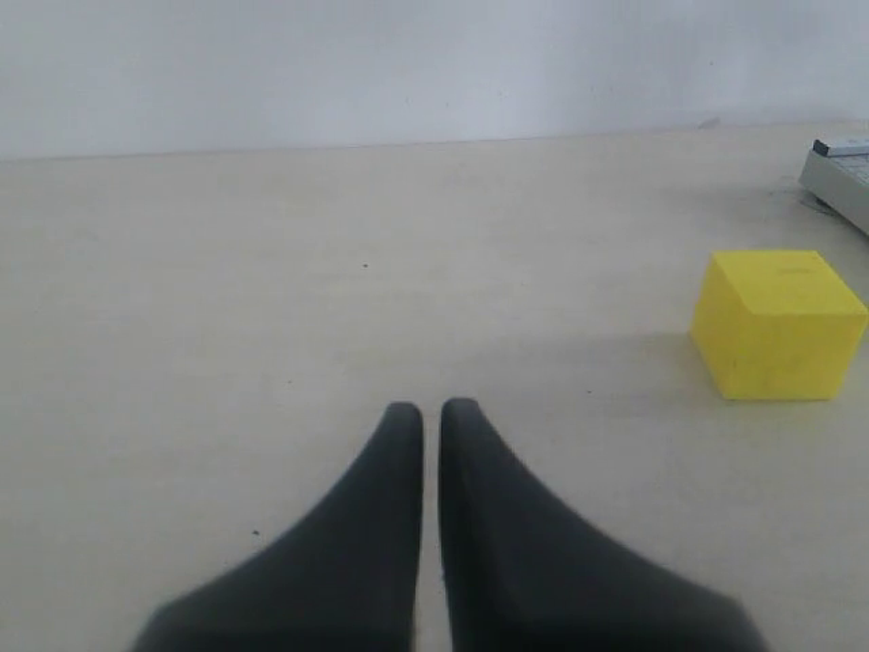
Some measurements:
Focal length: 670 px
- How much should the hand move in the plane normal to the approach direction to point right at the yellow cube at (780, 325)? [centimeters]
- right by 17.6 centimeters, down by 6.3 centimeters
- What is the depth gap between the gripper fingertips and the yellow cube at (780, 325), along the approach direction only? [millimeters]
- 216 millimeters
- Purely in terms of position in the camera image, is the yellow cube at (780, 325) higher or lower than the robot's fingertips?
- higher
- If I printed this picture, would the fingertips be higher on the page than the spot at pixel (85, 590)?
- yes
